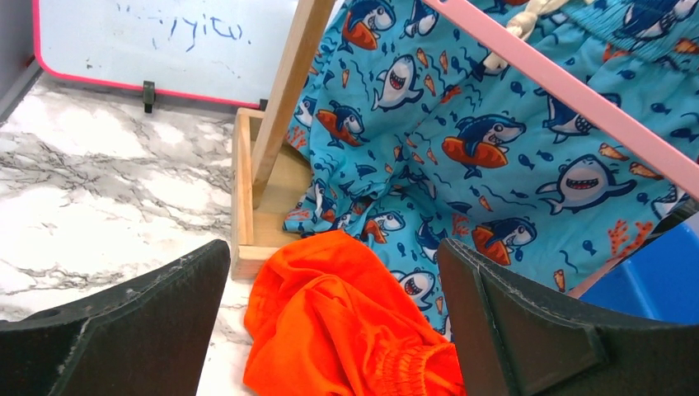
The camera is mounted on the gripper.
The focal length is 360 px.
**In a straight line, is the elastic waistband seen at 649,28 more than 590 mm from where the gripper's fingertips are? (yes/no)**
No

**Given the location of the blue cartoon shorts seen at 450,153, what camera-frame translation (left/right, up/down, forward/back) would bring the elastic waistband seen at 649,28 to it? Use mm. Use signs: + is left and up and forward.**
102, -69, 137

